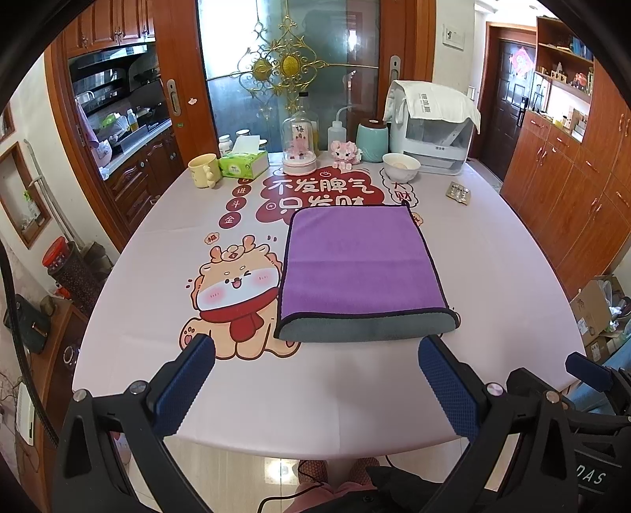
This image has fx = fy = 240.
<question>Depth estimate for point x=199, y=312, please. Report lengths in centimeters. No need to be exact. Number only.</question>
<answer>39</answer>
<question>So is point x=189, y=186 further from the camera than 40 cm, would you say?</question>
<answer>yes</answer>
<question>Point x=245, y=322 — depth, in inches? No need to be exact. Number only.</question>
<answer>15</answer>
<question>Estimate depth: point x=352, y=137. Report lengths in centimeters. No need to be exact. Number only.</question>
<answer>79</answer>
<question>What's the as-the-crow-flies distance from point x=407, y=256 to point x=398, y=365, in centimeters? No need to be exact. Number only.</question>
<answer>22</answer>
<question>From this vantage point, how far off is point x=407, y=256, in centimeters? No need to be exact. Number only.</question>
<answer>46</answer>
